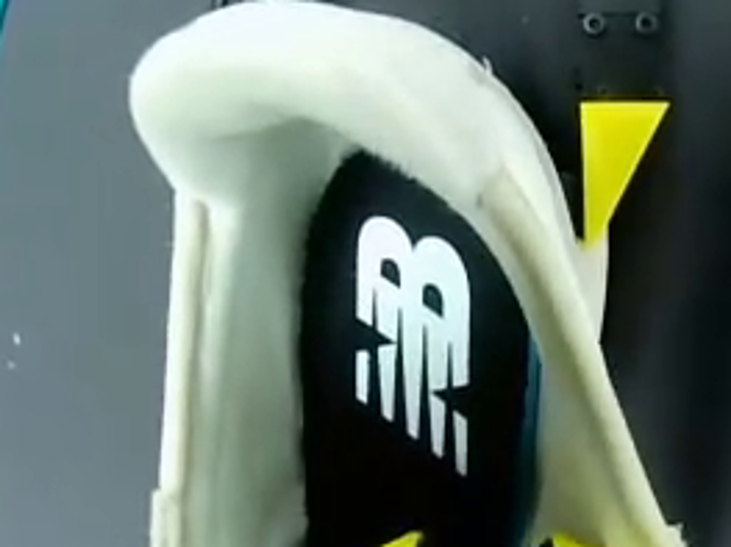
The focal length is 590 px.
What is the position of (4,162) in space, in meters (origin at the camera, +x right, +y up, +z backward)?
(-0.191, 0.061, -0.260)

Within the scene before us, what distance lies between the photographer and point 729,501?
0.140 meters

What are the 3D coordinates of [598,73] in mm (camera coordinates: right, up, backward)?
(51, 47, -121)

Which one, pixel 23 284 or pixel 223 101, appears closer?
pixel 223 101

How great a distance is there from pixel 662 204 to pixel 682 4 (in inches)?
2.74

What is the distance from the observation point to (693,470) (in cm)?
14.5

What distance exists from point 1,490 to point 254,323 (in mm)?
240

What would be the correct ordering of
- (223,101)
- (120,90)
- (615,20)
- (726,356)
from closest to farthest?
(223,101) < (615,20) < (726,356) < (120,90)

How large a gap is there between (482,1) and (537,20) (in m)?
0.020

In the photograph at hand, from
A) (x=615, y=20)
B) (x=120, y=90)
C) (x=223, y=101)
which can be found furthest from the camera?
(x=120, y=90)

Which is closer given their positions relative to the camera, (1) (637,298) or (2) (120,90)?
(1) (637,298)

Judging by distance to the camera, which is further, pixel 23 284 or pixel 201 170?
pixel 23 284

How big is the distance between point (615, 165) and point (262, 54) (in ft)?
0.289

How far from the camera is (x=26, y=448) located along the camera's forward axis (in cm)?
24.4

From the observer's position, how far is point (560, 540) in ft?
0.333

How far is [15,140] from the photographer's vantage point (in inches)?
10.14

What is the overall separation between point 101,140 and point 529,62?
176 mm

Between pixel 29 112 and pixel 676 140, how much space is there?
0.286 metres

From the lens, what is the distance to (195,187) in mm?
95

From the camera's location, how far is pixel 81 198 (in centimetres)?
23.4

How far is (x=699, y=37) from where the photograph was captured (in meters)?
0.152

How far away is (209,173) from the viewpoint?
93mm

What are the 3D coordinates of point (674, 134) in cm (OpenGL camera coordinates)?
(8.9, 4.4, -15.4)
